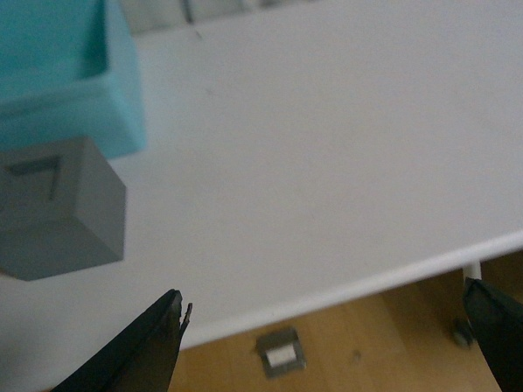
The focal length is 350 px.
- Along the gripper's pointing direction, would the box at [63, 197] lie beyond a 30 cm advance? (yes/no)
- no
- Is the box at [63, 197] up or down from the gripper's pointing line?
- down
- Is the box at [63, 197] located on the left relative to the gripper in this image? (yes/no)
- yes
